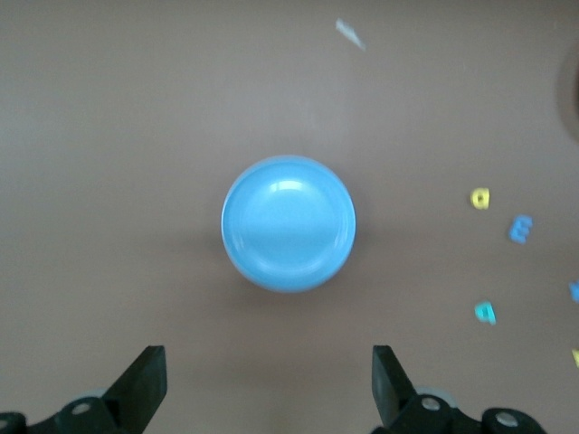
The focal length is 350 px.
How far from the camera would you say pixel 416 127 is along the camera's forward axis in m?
0.522

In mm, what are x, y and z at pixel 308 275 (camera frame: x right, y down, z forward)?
(25, 83, 534)

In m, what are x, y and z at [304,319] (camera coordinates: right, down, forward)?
(0.019, 0.158, 0.562)

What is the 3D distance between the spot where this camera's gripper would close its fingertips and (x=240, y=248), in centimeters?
37.4

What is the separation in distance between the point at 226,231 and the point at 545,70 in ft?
1.728

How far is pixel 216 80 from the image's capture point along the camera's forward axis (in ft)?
1.674

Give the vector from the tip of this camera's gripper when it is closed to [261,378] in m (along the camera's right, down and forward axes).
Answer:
(-0.040, 0.197, 0.411)

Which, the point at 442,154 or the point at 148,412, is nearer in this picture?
the point at 148,412

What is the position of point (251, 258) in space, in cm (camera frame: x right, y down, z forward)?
(-6.3, 5.7, 53.4)

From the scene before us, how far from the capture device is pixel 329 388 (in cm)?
57.9

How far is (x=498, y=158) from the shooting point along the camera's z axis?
0.529m

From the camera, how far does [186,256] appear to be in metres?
0.546

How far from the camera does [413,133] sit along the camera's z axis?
52.3 centimetres

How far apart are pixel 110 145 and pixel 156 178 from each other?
8.2 cm

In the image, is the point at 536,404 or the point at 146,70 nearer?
the point at 146,70

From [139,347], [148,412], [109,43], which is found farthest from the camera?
[139,347]

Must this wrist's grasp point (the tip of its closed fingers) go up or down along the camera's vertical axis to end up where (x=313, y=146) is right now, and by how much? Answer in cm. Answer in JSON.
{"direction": "up", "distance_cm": 17.3}

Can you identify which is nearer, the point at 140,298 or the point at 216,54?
the point at 216,54

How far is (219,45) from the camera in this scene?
19.83 inches

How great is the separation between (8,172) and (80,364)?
323 mm

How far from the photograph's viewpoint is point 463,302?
56.0 centimetres

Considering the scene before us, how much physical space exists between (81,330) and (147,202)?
240 millimetres

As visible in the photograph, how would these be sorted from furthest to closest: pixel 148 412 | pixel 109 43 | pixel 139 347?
pixel 139 347 > pixel 109 43 > pixel 148 412

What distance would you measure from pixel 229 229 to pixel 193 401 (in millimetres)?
303

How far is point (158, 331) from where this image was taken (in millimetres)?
562

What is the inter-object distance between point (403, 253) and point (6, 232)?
2.021ft

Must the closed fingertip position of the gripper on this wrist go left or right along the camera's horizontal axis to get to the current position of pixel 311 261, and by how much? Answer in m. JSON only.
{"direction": "right", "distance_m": 0.040}
